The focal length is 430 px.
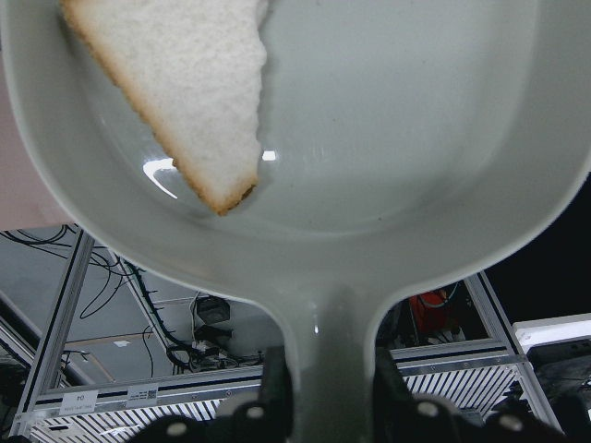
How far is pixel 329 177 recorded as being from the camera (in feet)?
0.661

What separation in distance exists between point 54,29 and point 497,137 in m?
0.188

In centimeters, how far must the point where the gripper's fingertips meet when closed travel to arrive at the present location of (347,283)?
3.5

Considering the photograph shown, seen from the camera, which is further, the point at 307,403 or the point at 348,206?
the point at 348,206

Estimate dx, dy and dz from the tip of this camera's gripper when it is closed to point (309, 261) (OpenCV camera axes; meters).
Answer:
(-0.007, -0.041, 0.017)

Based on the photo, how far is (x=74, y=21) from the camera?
0.545ft

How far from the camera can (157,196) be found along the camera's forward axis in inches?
7.43

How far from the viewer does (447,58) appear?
193 millimetres

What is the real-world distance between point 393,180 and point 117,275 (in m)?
1.712

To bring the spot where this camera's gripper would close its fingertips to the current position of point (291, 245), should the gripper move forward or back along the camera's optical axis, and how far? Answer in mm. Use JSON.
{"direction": "forward", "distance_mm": 30}

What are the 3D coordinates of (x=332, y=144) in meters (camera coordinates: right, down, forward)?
(0.017, -0.036, 0.201)

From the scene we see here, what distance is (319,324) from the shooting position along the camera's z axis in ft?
0.469

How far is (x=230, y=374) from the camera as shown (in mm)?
1005

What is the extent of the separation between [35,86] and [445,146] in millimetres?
167

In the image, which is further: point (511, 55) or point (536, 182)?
point (511, 55)

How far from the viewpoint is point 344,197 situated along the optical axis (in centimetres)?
20.1

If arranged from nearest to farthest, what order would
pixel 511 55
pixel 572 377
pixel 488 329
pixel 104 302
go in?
pixel 511 55, pixel 488 329, pixel 572 377, pixel 104 302

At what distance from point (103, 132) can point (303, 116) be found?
0.285ft

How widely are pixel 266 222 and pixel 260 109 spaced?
5.2cm

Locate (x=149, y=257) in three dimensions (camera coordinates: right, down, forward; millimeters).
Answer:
(-53, 13, 153)

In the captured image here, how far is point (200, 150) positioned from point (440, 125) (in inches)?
4.33

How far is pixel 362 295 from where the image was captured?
15.0 cm

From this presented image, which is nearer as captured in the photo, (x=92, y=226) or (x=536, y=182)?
(x=92, y=226)

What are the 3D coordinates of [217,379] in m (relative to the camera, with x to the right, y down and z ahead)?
(-0.186, 0.368, 0.998)

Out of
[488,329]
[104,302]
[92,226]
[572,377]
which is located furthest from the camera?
[104,302]

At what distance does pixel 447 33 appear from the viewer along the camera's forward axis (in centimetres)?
19.1

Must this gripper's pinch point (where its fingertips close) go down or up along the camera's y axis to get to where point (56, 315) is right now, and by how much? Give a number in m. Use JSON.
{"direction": "down", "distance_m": 0.187}
